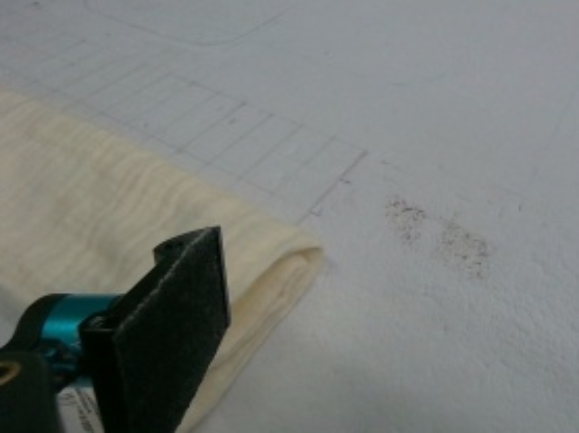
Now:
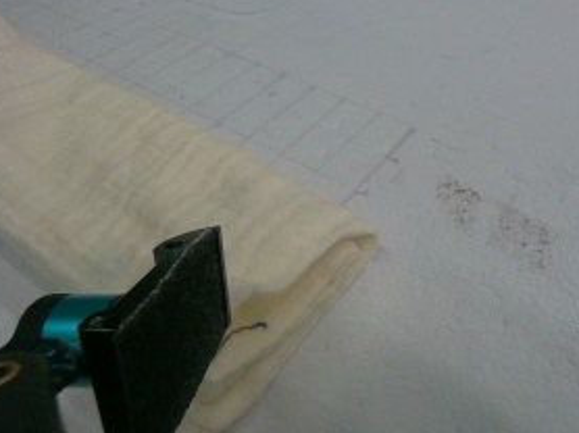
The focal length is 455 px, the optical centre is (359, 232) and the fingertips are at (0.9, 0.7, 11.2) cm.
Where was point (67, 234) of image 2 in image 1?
[31, 266]
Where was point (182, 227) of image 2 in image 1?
[141, 249]
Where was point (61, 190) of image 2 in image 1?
[23, 224]
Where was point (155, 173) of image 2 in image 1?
[113, 207]
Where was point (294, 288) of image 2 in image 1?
[245, 300]
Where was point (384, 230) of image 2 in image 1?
[335, 247]
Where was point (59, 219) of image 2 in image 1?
[22, 252]
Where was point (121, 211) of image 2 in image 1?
[84, 244]
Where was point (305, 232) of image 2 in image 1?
[252, 248]
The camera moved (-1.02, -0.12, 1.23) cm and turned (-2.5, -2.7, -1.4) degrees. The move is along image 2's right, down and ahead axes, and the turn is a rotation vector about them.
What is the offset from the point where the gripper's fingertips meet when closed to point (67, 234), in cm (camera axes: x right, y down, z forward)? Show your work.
Same point in image 1: (31, 266)
Lens distortion: small
Without the rotation = (31, 266) rotated by (2.5, 2.7, 1.4) degrees = (63, 238)
Parallax in x = 63 − 67 = -4 px, too small to triangulate
Depth ≈ 14.5 cm
Right of the camera = (x − centre x) × depth ÷ focal length = (67 − 359) × 14.5 ÷ 455 = -9.3 cm
Down from the camera = (y − centre y) × depth ÷ focal length = (234 − 232) × 14.5 ÷ 455 = 0.1 cm
From the fingertips = (right, down, depth) − fingertips = (-9.3, 0.1, 14.5) − (0.9, 0.7, 11.2) = (-10.2, -0.6, 3.3) cm
Would closing now pinch that exact spot? no
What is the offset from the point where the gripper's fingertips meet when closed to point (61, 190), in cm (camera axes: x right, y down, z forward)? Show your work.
Same point in image 1: (23, 224)
Lens distortion: small
Without the rotation = (23, 224) rotated by (2.5, 2.7, 1.4) degrees = (55, 197)
Parallax in y = 197 − 190 = 7 px, too small to triangulate
Depth ≈ 15.9 cm
Right of the camera = (x − centre x) × depth ÷ focal length = (61 − 359) × 15.9 ÷ 455 = -10.4 cm
Down from the camera = (y − centre y) × depth ÷ focal length = (190 − 232) × 15.9 ÷ 455 = -1.5 cm
From the fingertips = (right, down, depth) − fingertips = (-10.4, -1.5, 15.9) − (0.9, 0.7, 11.2) = (-11.3, -2.2, 4.7) cm
Would closing now pinch that exact spot? no
